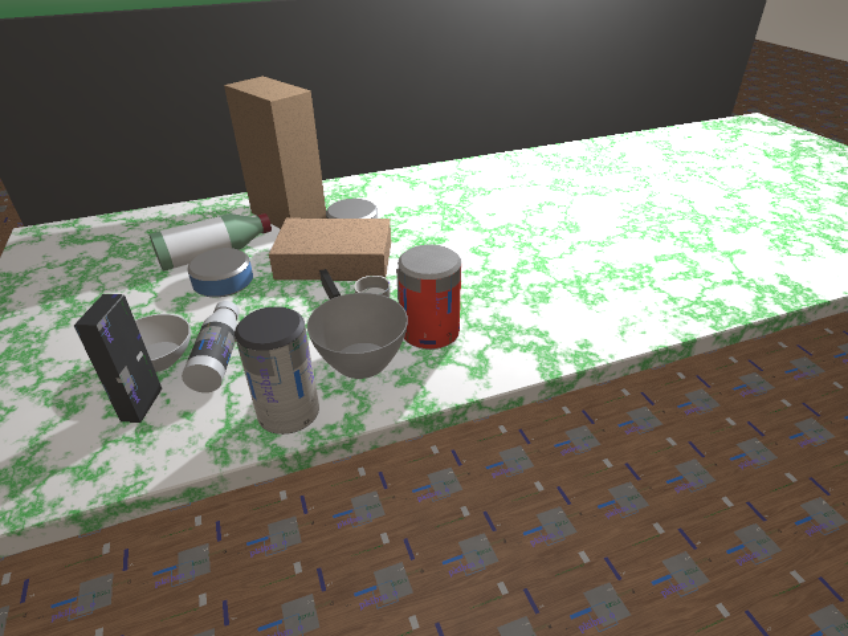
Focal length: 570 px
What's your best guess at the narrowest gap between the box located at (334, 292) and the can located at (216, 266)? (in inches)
4.0

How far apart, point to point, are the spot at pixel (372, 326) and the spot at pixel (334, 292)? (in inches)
3.6

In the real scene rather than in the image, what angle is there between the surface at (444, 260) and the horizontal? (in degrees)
0

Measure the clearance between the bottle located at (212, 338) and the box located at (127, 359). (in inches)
1.2

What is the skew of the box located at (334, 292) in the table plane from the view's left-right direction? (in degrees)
67

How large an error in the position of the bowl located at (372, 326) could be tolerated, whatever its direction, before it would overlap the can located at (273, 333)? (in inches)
0.8

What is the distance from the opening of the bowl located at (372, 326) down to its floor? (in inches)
2.3

